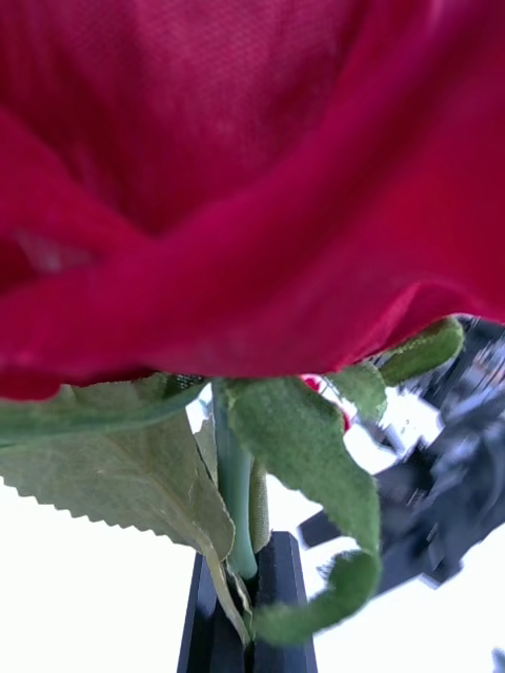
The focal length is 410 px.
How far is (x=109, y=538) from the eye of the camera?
1.302 ft

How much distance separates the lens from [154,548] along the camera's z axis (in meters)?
0.41

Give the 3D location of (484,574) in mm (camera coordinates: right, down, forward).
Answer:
(374, 381, 651)

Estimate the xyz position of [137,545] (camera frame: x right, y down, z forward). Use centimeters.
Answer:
(-11.2, 20.7, 40.6)

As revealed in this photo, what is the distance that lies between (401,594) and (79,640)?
40.1 cm

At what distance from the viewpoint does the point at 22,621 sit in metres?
0.31

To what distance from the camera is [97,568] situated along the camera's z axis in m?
0.37

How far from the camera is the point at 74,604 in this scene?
1.096 feet

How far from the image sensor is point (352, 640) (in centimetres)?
43.2

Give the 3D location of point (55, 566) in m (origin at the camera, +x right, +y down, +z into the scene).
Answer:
(-0.168, 0.198, 0.351)

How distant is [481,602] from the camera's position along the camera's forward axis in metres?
0.59

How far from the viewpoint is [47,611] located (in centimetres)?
32.1

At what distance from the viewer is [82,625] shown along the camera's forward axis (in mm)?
324
